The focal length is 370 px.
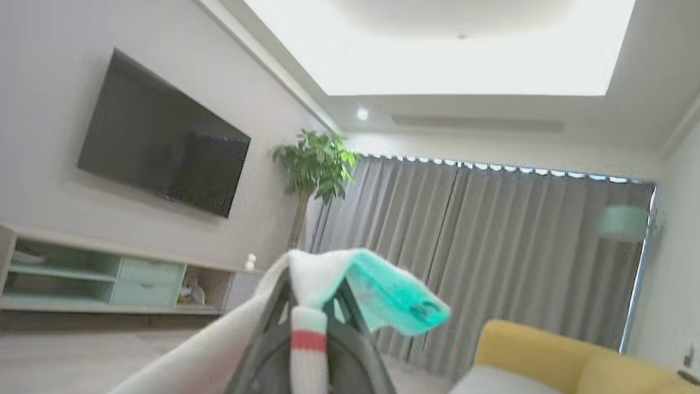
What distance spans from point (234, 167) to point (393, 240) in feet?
6.066

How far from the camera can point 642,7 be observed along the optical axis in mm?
2120

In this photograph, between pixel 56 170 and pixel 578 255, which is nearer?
pixel 56 170

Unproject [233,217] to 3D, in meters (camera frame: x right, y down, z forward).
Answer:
(-1.018, 0.176, 3.164)

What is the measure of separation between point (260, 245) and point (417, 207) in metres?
1.672

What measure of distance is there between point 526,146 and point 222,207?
2.836m

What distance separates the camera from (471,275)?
3.580 meters

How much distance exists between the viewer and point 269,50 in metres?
3.282

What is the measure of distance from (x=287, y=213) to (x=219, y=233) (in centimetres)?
93.5

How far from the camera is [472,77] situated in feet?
10.166

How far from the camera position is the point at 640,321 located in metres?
2.649

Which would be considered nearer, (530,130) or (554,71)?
(554,71)

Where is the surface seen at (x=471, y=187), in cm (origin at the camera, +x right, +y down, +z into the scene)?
(118.2, -8.1, 385.5)

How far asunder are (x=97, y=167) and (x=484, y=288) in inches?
127.69

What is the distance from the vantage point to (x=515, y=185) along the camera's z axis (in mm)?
3705

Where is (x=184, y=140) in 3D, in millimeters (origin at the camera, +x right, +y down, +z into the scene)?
(-1156, -401, 2553)

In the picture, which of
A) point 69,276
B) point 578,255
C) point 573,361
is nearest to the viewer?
point 69,276

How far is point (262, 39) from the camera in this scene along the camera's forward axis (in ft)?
10.393

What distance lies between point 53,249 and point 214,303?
1.206 meters

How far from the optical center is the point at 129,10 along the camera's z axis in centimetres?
222.0

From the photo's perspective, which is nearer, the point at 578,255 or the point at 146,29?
the point at 146,29

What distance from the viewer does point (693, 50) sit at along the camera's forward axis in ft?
7.413

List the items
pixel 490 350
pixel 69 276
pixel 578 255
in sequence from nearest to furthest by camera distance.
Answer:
pixel 69 276 < pixel 490 350 < pixel 578 255
